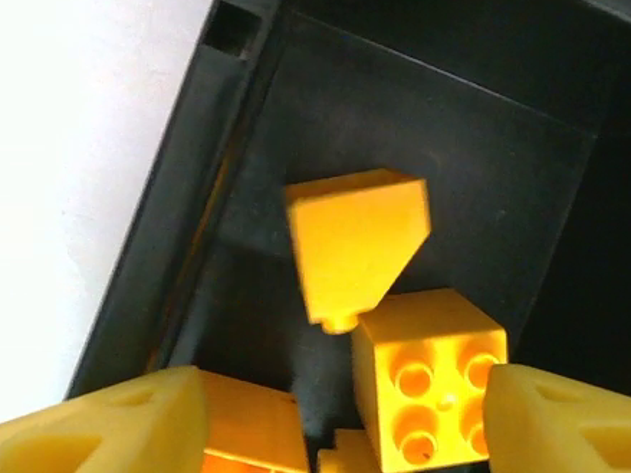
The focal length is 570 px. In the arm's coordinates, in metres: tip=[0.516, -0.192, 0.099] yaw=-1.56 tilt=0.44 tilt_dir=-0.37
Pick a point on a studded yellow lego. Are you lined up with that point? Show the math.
Studded yellow lego: pixel (431, 393)
Going straight down, the gripper lands at: (311, 323)
Error right in the image ≈ 0.026 m
Error up in the image ≈ -0.015 m
Image right, in the arm's axes = (cos(yaw), sin(yaw)) = (cos(-1.56), sin(-1.56)) = (0.011, -1.000)
Image up, in the arm's axes = (-sin(yaw), cos(yaw)) = (1.000, 0.011)
Move = error right · image right + error up · image up = 0.026 · (0.011, -1.000) + (-0.015) · (1.000, 0.011) = (-0.015, -0.026) m
Goal = tip + move = (0.516, -0.192) + (-0.015, -0.026) = (0.501, -0.218) m
Distance to move = √((-0.015)² + (-0.026)²) = 0.030 m
Lined up (within 0.02 m)? 0.030 ≥ 0.02, so no
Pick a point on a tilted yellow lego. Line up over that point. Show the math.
Tilted yellow lego: pixel (354, 245)
Going straight down, the gripper lands at: (311, 323)
Error right in the image ≈ 0.010 m
Error up in the image ≈ 0.019 m
Image right, in the arm's axes = (cos(yaw), sin(yaw)) = (cos(-1.56), sin(-1.56)) = (0.011, -1.000)
Image up, in the arm's axes = (-sin(yaw), cos(yaw)) = (1.000, 0.011)
Move = error right · image right + error up · image up = 0.010 · (0.011, -1.000) + 0.019 · (1.000, 0.011) = (0.019, -0.010) m
Goal = tip + move = (0.516, -0.192) + (0.019, -0.010) = (0.535, -0.202) m
Distance to move = √(0.019² + (-0.010)²) = 0.021 m
Lined up already (within 0.02 m)? 0.021 ≥ 0.02, so no
